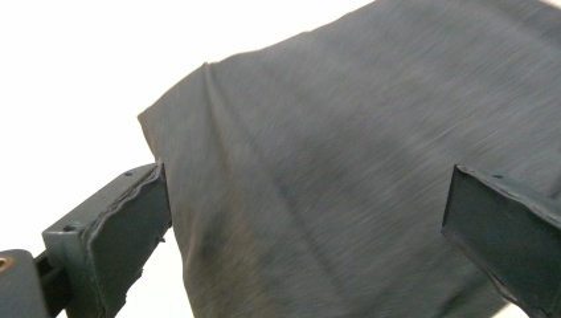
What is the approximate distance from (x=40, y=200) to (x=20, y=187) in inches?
0.67

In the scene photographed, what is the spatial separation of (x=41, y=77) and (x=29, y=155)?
7.1cm

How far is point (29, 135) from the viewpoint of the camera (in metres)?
0.192

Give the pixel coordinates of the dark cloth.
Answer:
(331, 133)

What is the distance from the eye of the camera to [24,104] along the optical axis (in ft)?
0.673

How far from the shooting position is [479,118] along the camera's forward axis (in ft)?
0.662

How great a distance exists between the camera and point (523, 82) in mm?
219

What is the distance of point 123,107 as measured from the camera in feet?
0.673

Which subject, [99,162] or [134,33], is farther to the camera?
[134,33]

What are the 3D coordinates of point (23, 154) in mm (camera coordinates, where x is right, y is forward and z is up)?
(-167, 185, 3)

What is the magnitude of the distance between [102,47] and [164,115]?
9.5cm

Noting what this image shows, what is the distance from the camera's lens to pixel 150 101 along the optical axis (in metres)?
0.209

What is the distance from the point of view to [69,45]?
23.5 cm

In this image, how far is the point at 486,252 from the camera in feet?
0.256

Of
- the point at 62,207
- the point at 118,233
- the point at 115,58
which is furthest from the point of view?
the point at 115,58

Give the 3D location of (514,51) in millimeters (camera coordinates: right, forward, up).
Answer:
(193, 236, 90)

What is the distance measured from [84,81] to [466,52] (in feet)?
1.000

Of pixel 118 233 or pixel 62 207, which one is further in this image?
pixel 62 207
